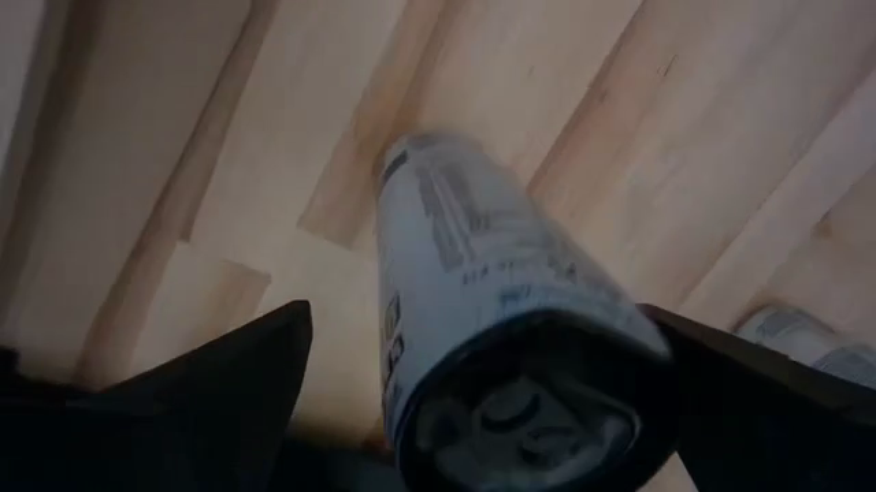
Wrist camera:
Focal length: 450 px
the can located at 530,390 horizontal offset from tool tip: 0.006 m to the right
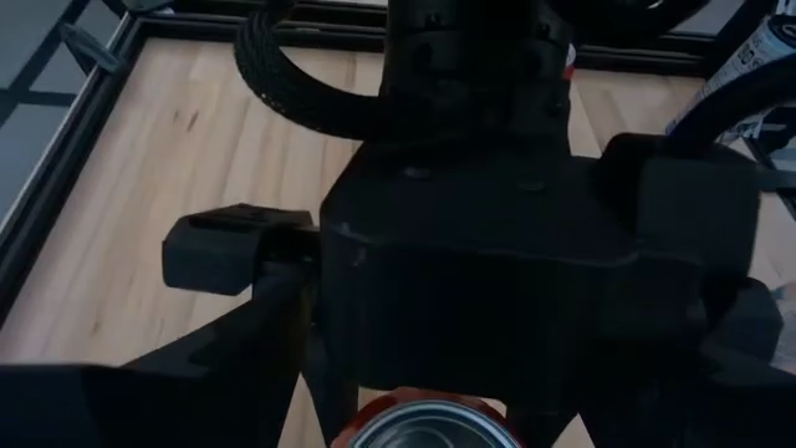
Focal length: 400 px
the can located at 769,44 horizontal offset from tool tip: 0.289 m to the right
